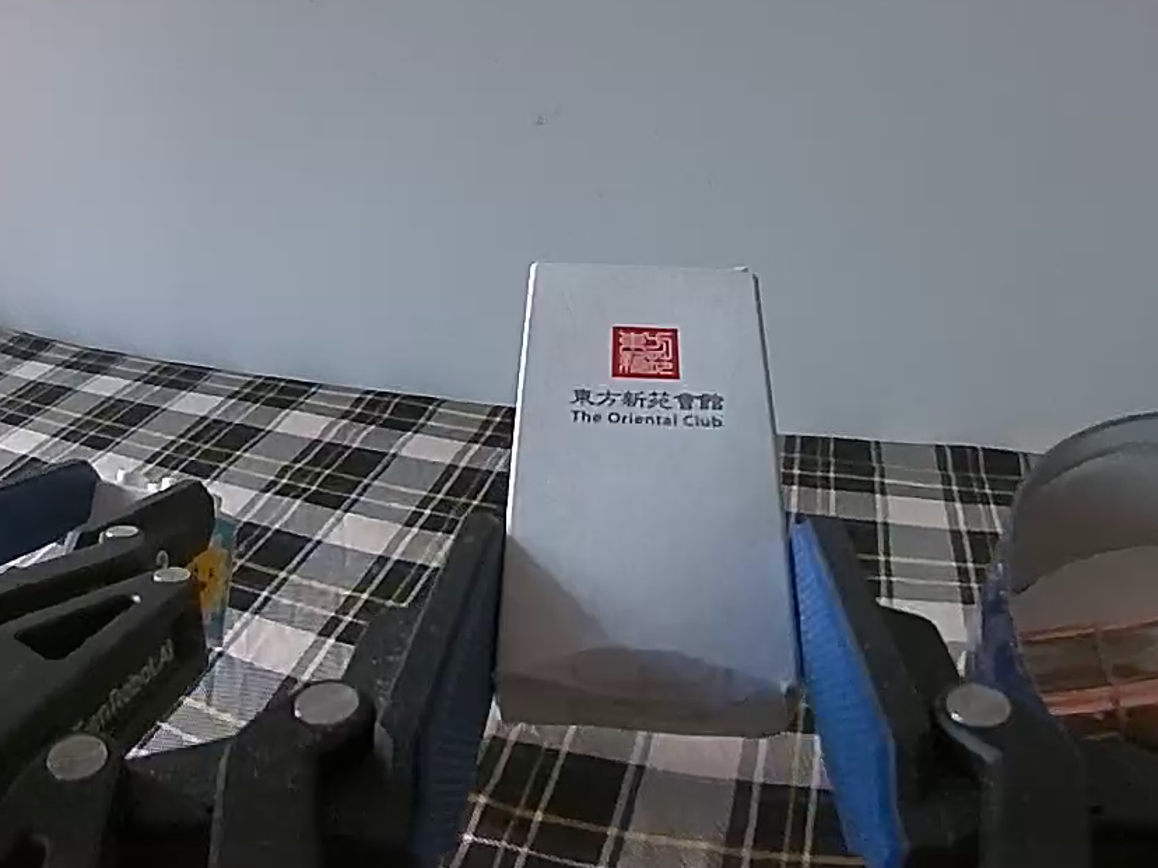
the silver-grey box at <642, 489> width, estimated	3.9 cm
depth to the pink flat box at <1123, 656>	18.5 cm
Euclidean distance the pink flat box at <1123, 656> to the silver-grey box at <642, 489>	15.4 cm
